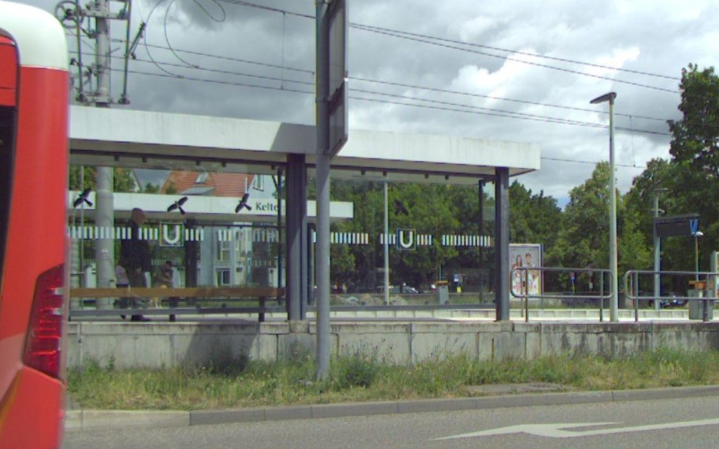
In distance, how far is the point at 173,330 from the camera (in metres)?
10.3

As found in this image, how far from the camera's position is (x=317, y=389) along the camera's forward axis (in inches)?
345

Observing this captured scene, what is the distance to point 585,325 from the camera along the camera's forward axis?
1272 centimetres

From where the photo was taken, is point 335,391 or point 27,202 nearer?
point 27,202

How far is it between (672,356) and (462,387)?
3875 mm

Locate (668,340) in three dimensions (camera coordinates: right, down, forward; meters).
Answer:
(5.04, 1.81, 11.83)

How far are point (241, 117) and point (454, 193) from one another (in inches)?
2276

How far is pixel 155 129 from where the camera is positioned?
10.3 meters

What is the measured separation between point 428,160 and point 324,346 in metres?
4.07

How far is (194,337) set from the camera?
10347 mm

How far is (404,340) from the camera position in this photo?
37.7 feet

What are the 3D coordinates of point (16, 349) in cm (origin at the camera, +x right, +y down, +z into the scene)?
(-199, 70, 435)

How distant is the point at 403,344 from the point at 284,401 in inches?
159

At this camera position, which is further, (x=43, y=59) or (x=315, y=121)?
(x=315, y=121)

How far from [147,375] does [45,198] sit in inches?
180

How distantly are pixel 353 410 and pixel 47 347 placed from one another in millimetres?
4004

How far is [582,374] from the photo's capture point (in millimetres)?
10048

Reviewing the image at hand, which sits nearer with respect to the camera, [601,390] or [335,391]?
[335,391]

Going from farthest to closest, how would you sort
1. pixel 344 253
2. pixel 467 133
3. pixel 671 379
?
pixel 344 253 → pixel 467 133 → pixel 671 379

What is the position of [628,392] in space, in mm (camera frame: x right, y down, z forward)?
(3448, 2077, 9284)

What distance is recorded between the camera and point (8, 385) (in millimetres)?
4296

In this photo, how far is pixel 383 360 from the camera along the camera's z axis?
1114 cm

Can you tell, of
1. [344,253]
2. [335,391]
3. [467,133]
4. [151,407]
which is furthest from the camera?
[344,253]
